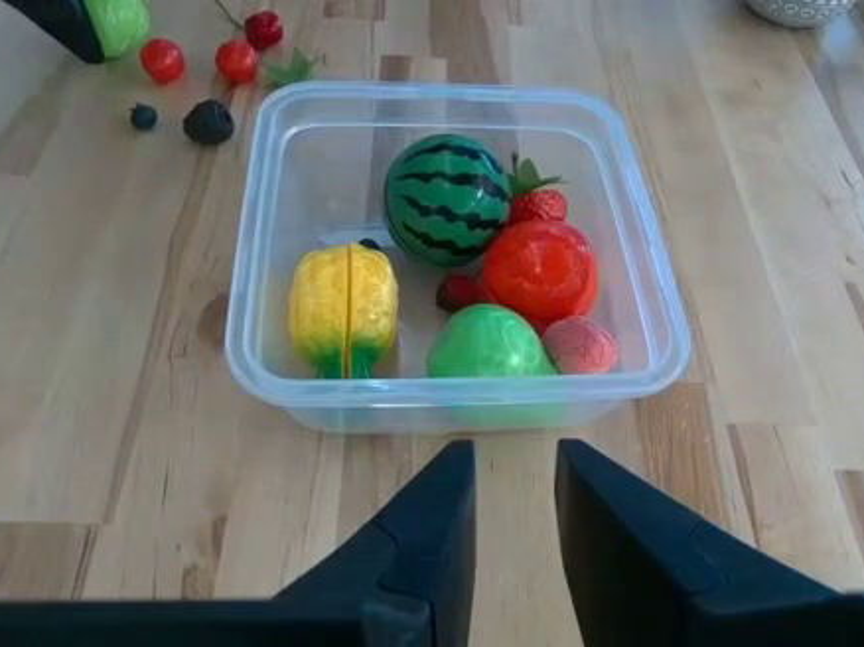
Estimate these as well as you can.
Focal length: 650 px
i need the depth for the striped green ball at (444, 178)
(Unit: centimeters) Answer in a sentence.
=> The striped green ball at (444, 178) sits 29.7cm from the camera.
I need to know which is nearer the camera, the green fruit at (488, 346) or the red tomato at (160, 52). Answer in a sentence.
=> Checking the green fruit at (488, 346) against the red tomato at (160, 52), the one with less depth is the green fruit.
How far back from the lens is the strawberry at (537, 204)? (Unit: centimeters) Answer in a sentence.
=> The camera sees the strawberry at (537, 204) at a depth of 32.2cm.
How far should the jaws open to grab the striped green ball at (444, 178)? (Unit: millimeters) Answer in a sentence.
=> Width-wise, the striped green ball at (444, 178) comes in at 59mm.
